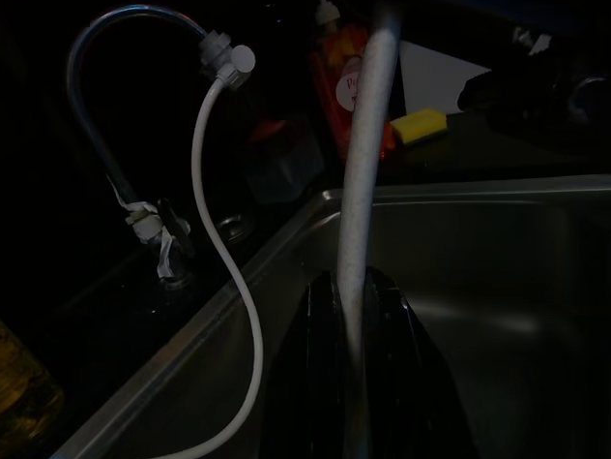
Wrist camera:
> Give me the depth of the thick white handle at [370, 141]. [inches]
3.5 in.
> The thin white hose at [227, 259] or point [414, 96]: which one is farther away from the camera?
Point [414, 96].
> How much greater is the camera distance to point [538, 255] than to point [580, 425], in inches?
2.9 in.
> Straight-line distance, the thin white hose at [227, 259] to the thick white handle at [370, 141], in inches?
15.4 in.
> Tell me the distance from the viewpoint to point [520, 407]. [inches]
17.0 in.
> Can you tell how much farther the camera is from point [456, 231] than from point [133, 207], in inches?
3.3 in.
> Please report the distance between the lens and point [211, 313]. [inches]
18.0 in.
